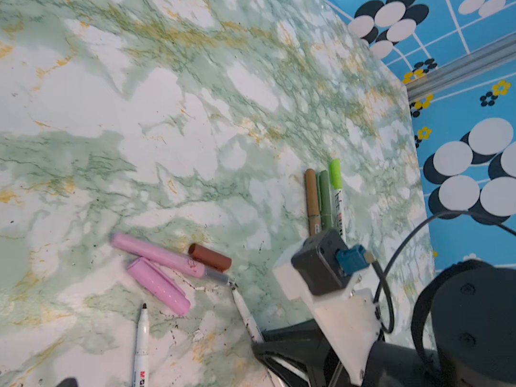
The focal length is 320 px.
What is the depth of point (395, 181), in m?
0.63
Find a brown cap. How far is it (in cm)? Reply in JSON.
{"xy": [201, 252], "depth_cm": 27.7}
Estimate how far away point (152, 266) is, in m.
0.25
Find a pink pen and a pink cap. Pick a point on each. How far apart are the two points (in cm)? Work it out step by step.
Pink pen: at (137, 247), depth ≈ 23.8 cm
Pink cap: at (150, 276), depth ≈ 23.9 cm
Gap across the image ≈ 2.3 cm
Depth gap = 23.9 - 23.8 = 0.1 cm
Distance = √(gap across the image² + depth gap²) = √(2.3² + 0.1²) = 2.3 cm
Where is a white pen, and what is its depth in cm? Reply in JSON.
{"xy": [236, 297], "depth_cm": 30.2}
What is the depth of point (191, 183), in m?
0.29
